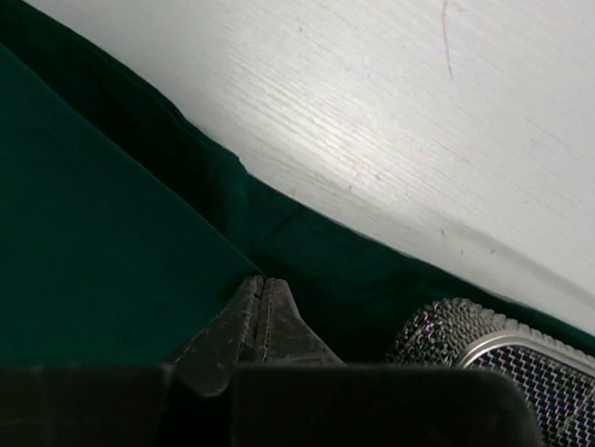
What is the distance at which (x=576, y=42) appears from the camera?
0.252 metres

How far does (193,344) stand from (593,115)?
0.882 feet

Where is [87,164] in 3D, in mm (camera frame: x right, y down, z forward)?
(-97, -27, 217)

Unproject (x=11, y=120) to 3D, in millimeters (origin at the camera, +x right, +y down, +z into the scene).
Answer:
(-128, -46, 207)

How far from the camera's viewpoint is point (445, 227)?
27.2 centimetres

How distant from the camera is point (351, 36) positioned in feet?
0.756

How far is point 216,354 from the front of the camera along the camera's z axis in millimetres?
85

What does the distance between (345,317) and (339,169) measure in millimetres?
88

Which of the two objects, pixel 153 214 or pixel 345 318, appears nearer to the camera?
pixel 153 214

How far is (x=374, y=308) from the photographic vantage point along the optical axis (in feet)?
0.914

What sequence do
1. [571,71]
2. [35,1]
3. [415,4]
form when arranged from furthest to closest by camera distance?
[571,71], [415,4], [35,1]

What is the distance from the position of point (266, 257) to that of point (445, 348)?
4.14 inches

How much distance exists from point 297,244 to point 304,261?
1.1 centimetres

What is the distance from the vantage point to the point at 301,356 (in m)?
0.084

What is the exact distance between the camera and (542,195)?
277 millimetres

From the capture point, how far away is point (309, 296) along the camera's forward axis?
269 mm

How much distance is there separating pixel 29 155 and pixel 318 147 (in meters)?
0.137

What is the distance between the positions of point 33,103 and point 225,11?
0.095 meters

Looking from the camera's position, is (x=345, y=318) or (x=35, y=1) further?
(x=345, y=318)

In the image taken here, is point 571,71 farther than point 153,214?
Yes

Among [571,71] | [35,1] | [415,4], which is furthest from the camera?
[571,71]

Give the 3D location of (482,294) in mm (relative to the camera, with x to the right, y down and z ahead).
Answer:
(112, 43, 289)

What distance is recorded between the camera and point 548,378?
312 mm
